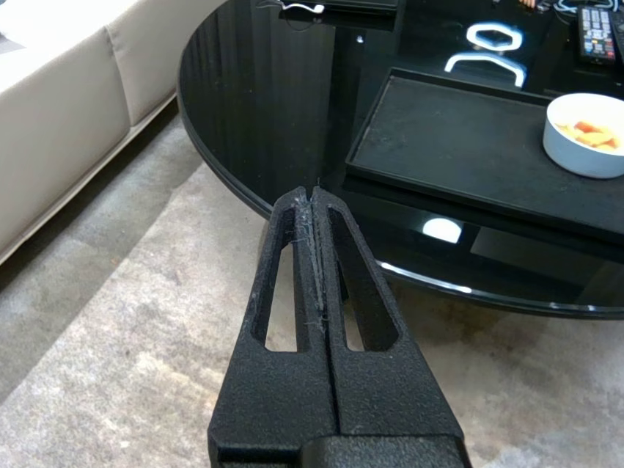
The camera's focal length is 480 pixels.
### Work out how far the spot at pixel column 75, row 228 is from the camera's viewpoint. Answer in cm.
It's roughly 106.0 centimetres from the lens.

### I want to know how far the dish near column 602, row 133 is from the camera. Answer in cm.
That's 61.7 centimetres.

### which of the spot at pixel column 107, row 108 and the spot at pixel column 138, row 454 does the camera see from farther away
Probably the spot at pixel column 107, row 108.

